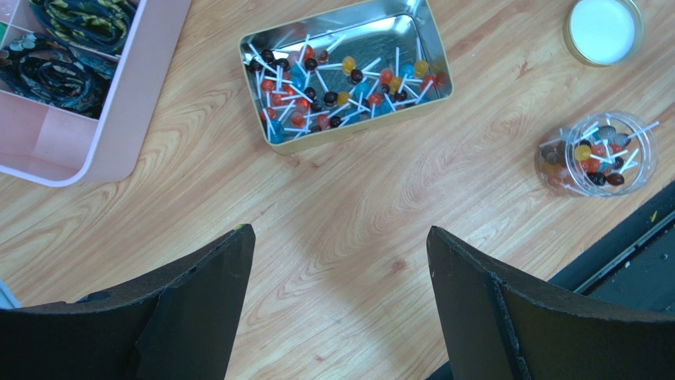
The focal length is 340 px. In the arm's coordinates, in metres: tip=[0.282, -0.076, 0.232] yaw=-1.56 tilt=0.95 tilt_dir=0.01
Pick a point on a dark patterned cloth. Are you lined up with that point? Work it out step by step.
Dark patterned cloth: at (55, 74)
Going straight down, the gripper lands at: (341, 225)
Offset right in the image ≈ -0.276 m
Offset up in the image ≈ 0.142 m
Image right, in the arm's axes = (cos(yaw), sin(yaw)) = (cos(-1.56), sin(-1.56)) = (0.011, -1.000)
Image up, in the arm's axes = (-sin(yaw), cos(yaw)) = (1.000, 0.011)
Move = offset right × image right + offset up × image up = -0.276 × (0.011, -1.000) + 0.142 × (1.000, 0.011) = (0.139, 0.278) m
Target = tip + move = (0.282, -0.076) + (0.139, 0.278) = (0.421, 0.202) m
Length of the move = √(0.139² + 0.278²) = 0.311 m
Lined up (within 0.02 m)? 0.311 ≥ 0.02, so no
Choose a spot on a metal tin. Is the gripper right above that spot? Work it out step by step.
Metal tin: at (381, 25)
Going straight down, the gripper lands at: (341, 225)
Offset right in the image ≈ 0.041 m
Offset up in the image ≈ 0.222 m
Image right, in the arm's axes = (cos(yaw), sin(yaw)) = (cos(-1.56), sin(-1.56)) = (0.011, -1.000)
Image up, in the arm's axes = (-sin(yaw), cos(yaw)) = (1.000, 0.011)
Move = offset right × image right + offset up × image up = 0.041 × (0.011, -1.000) + 0.222 × (1.000, 0.011) = (0.222, -0.039) m
Target = tip + move = (0.282, -0.076) + (0.222, -0.039) = (0.504, -0.115) m
Length of the move = √(0.222² + (-0.039)²) = 0.225 m
Lined up (within 0.02 m)? 0.225 ≥ 0.02, so no
